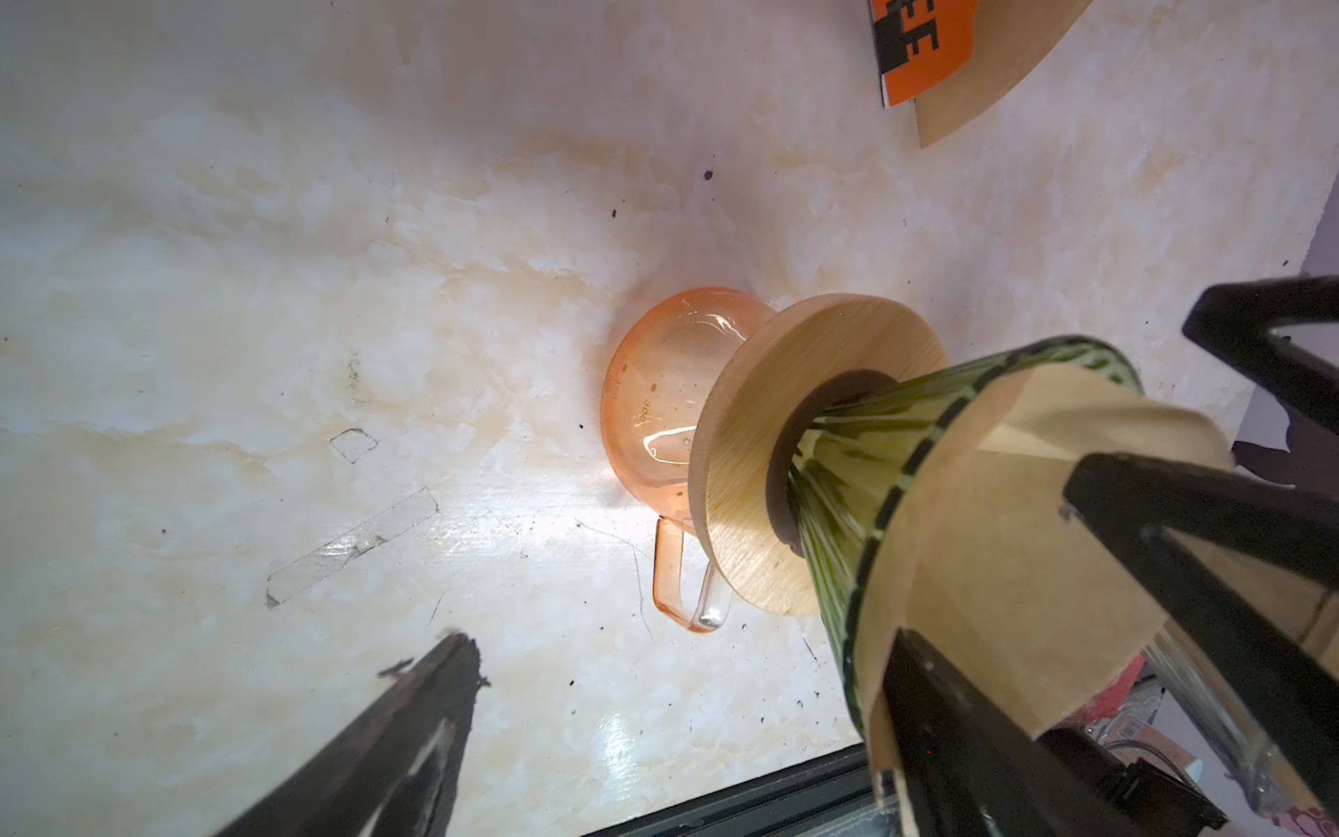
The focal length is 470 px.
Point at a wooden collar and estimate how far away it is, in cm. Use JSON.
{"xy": [747, 464], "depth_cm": 13.2}
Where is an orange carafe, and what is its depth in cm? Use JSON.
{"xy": [653, 406], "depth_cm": 22.7}
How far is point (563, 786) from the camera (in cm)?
26.1
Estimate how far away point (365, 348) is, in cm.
17.5
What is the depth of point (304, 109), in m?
0.153
